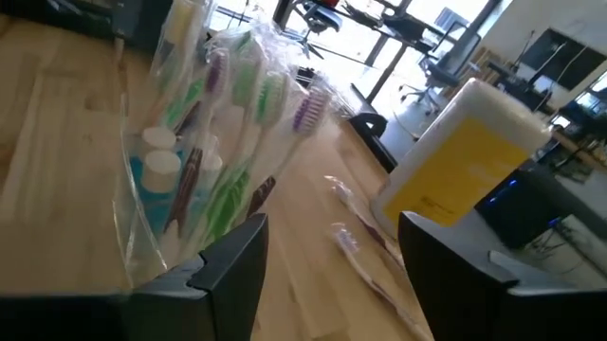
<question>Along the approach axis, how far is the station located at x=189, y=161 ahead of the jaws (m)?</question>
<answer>Still 0.095 metres.</answer>
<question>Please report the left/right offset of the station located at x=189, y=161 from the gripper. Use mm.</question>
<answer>Around 90 millimetres to the left.</answer>
